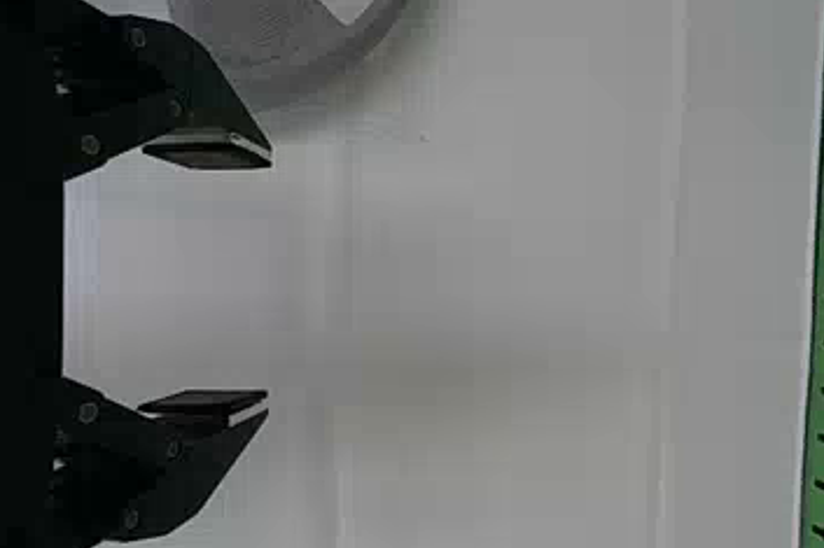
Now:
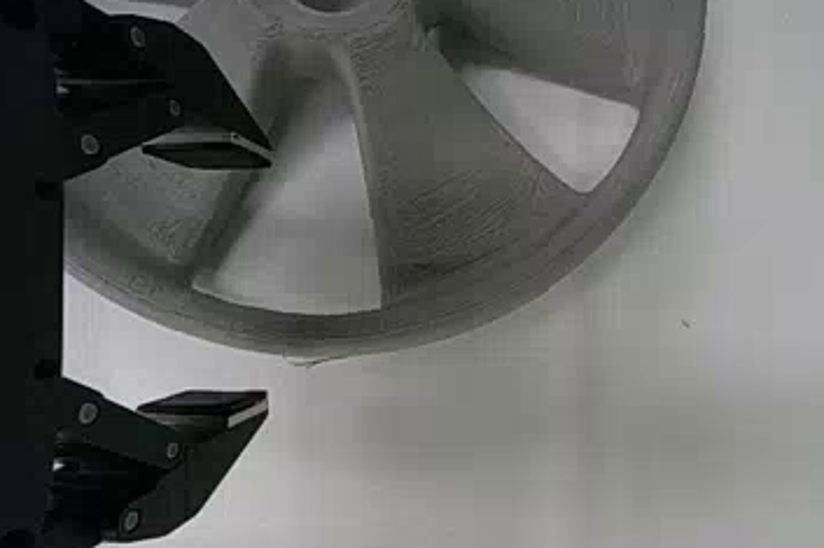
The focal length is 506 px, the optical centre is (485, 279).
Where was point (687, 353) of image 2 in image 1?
[423, 159]
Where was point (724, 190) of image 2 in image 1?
[454, 48]
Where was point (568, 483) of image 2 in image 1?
[335, 244]
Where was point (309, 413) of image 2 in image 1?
[114, 181]
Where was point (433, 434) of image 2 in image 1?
[228, 204]
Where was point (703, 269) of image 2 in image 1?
[437, 102]
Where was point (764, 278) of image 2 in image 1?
[477, 114]
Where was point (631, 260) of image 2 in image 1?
[386, 88]
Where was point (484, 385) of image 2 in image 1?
[270, 169]
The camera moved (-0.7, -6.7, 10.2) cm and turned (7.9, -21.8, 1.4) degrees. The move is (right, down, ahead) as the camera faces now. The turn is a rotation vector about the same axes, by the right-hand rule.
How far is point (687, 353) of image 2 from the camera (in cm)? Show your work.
Match in image 1: (423, 159)
Lens distortion: small
Without the rotation = (423, 159) rotated by (-7.9, 21.8, -1.4) degrees = (616, 229)
Parallax in y = 229 − 353 = -124 px
Pixels from centre = 229 − 279 = -50 px
Depth = (focal length × move down − pixels from centre × move ahead) / parallax = (506 × (-6.7) − (-50) × 10.2) / (-124) = (-3390.2 − (-510)) / (-124) = -2880.2 / (-124) = 23.2 cm
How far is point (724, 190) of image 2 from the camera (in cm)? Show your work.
Match in image 1: (454, 48)
Lens distortion: small
Without the rotation = (454, 48) rotated by (-7.9, 21.8, -1.4) degrees = (644, 118)
Parallax in x = 644 − 724 = -80 px
Pixels from centre = 644 − 485 = 159 px
Depth = (focal length × move right − pixels from centre × move ahead) / parallax = (506 × (-0.7) − 159 × 10.2) / (-80) = (-354.2 − 1621.8) / (-80) = -1976 / (-80) = 24.7 cm
